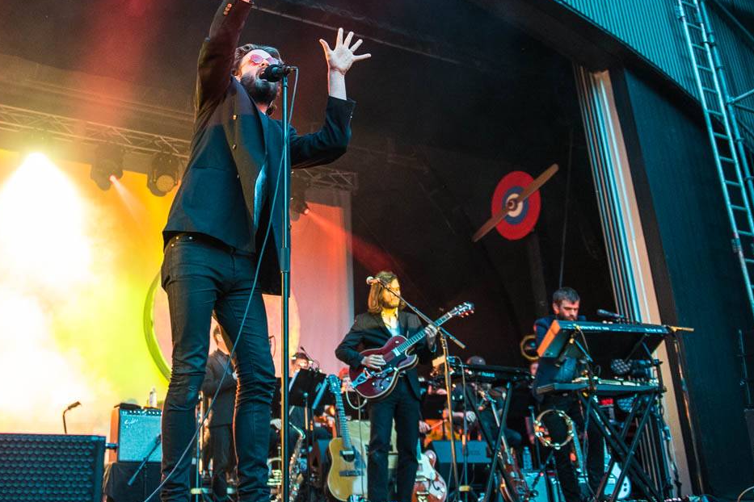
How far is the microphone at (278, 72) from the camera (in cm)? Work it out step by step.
Edges: (259, 74), (297, 70)
Real size across the line of sight ≈ 13.0 cm
Size in pixels = √((297 − 259)² + (74 − 70)²) = 38 px
Focal length ≈ 800 px
Depth = focal length × real size ÷ size in pixels = 800 × 13.0 ÷ 38 = 273.7 cm
